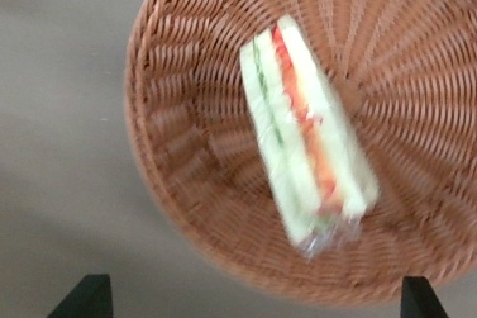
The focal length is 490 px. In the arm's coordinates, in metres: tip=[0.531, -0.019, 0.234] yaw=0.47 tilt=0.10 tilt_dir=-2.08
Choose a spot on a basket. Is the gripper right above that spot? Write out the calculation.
Basket: pixel (446, 67)
Where the gripper would land: (293, 170)
Gap right in the picture: about 0.102 m
Gap up in the picture: about 0.049 m
Picture right, in the arm's axes = (cos(yaw), sin(yaw)) = (cos(0.47), sin(0.47)) = (0.892, 0.453)
Picture up, in the arm's axes = (-sin(yaw), cos(yaw)) = (-0.453, 0.892)
Move = gap right * picture right + gap up * picture up = 0.102 * (0.892, 0.453) + 0.049 * (-0.453, 0.892) = (0.069, 0.090) m
Goal = tip + move = (0.531, -0.019) + (0.069, 0.090) = (0.600, 0.071) m
Distance to move = sqrt(0.069^2 + 0.090^2) = 0.113 m
Lined up (within 0.02 m)? 0.113 >= 0.02, so no
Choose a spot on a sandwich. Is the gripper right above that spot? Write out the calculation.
Sandwich: pixel (305, 132)
Where the gripper would land: (293, 170)
Gap right in the picture: about 0.006 m
Gap up in the picture: about 0.019 m
Picture right, in the arm's axes = (cos(yaw), sin(yaw)) = (cos(0.47), sin(0.47)) = (0.892, 0.453)
Picture up, in the arm's axes = (-sin(yaw), cos(yaw)) = (-0.453, 0.892)
Move = gap right * picture right + gap up * picture up = 0.006 * (0.892, 0.453) + 0.019 * (-0.453, 0.892) = (-0.003, 0.020) m
Goal = tip + move = (0.531, -0.019) + (-0.003, 0.020) = (0.528, 0.001) m
Distance to move = sqrt((-0.003)^2 + 0.020^2) = 0.02022 m
Lined up (within 0.02 m)? 0.02022 >= 0.02, so no
